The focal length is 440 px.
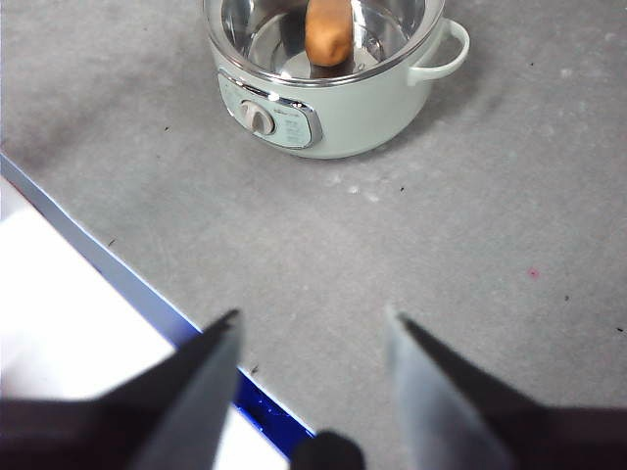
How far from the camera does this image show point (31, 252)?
19.53 inches

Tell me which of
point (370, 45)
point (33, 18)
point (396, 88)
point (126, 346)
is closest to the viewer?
point (396, 88)

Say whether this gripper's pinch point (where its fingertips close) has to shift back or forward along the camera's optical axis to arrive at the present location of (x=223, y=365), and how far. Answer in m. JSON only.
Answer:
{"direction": "back", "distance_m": 0.030}

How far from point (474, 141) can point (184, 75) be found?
1.230 ft

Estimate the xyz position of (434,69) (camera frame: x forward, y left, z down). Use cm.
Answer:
(40.0, -10.2, -14.9)

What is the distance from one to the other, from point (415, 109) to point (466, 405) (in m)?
0.438

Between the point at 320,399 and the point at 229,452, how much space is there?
94mm

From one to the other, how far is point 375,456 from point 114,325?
28.8cm

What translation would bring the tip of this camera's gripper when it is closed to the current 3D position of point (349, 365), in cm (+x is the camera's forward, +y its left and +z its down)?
(28.5, -2.7, 10.0)

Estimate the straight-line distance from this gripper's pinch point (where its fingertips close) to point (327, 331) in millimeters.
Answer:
308

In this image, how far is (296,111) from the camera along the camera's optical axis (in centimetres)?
41.0

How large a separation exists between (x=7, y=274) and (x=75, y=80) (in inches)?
10.61

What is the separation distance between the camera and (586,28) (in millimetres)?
556

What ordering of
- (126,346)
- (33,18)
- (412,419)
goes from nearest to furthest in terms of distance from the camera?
(412,419) → (126,346) → (33,18)

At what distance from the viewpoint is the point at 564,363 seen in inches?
15.92

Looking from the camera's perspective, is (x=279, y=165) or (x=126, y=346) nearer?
(x=126, y=346)

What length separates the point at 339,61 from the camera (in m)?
0.483

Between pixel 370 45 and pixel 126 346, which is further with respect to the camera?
pixel 370 45

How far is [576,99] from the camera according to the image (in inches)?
20.33

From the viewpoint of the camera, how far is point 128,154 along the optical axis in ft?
1.760

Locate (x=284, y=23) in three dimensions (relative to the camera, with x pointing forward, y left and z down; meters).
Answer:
(0.528, 0.044, -0.250)

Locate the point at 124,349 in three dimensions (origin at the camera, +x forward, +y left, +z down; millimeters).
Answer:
(447, 198, 117)

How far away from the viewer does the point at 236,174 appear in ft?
1.686

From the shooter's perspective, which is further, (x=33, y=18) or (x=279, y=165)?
(x=33, y=18)

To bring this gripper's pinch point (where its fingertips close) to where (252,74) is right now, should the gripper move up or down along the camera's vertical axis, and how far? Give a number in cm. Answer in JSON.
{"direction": "up", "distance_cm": 17.0}

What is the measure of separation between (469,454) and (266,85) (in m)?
0.376

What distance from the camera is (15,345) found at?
45.6 centimetres
